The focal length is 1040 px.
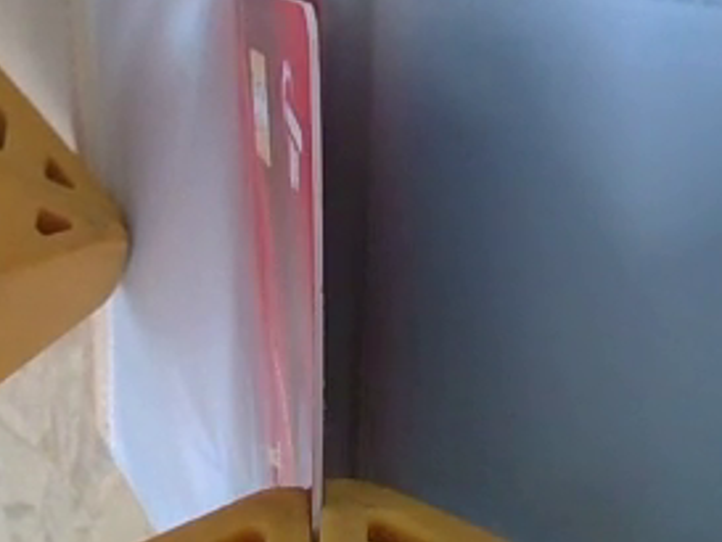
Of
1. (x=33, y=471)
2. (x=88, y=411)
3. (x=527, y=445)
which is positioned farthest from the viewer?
(x=33, y=471)

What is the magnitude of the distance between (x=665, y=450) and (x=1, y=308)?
0.088 meters

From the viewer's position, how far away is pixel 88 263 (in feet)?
0.493

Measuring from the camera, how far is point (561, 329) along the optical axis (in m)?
0.098

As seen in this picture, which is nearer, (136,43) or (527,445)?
(527,445)

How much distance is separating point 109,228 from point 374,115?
0.056 m

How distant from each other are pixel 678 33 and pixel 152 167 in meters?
0.088

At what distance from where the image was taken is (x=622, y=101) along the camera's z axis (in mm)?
89

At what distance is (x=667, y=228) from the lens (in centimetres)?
8.8

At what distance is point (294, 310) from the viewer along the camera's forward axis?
0.379 feet

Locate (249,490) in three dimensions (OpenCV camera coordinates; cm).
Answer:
(-1.5, 2.9, 14.1)

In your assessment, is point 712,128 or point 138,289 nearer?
point 712,128

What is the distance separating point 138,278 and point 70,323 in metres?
0.012

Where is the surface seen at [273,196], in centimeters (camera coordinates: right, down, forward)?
(-1.0, -0.9, 11.9)

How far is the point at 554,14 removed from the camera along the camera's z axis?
0.305ft

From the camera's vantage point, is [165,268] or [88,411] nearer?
[165,268]

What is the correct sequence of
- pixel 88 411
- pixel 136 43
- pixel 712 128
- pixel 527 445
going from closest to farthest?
pixel 712 128 → pixel 527 445 → pixel 136 43 → pixel 88 411

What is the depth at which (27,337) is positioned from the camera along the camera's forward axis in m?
0.149

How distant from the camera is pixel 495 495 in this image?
0.110m

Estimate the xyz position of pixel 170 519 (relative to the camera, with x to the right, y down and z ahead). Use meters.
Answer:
(-0.031, 0.040, 0.171)

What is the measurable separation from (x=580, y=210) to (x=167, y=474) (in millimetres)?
97

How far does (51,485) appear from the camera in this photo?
0.757 ft

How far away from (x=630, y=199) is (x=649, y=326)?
0.036ft
